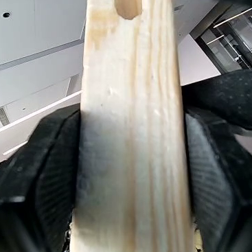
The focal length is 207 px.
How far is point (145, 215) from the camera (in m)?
0.071
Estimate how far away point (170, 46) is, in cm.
9.0
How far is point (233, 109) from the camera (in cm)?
9.6
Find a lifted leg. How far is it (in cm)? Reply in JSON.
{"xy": [130, 71], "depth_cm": 8.6}
